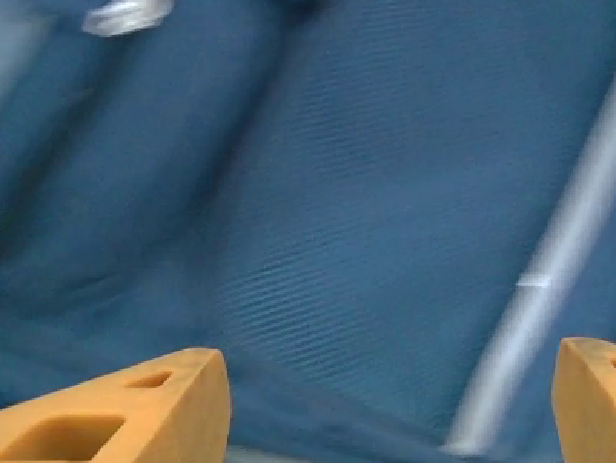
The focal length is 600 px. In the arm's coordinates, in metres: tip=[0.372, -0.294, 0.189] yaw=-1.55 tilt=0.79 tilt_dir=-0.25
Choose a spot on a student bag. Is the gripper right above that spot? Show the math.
Student bag: pixel (403, 171)
Where the gripper would land: (302, 353)
Gap right in the picture ≈ 0.031 m
Gap up in the picture ≈ 0.059 m
Picture right, in the arm's axes = (cos(yaw), sin(yaw)) = (cos(-1.55), sin(-1.55)) = (0.021, -1.000)
Picture up, in the arm's axes = (-sin(yaw), cos(yaw)) = (1.000, 0.021)
Move = gap right * picture right + gap up * picture up = 0.031 * (0.021, -1.000) + 0.059 * (1.000, 0.021) = (0.060, -0.030) m
Target = tip + move = (0.372, -0.294) + (0.060, -0.030) = (0.432, -0.324) m
Length of the move = sqrt(0.060^2 + (-0.030)^2) = 0.067 m
Lined up (within 0.02 m)? 0.067 >= 0.02, so no
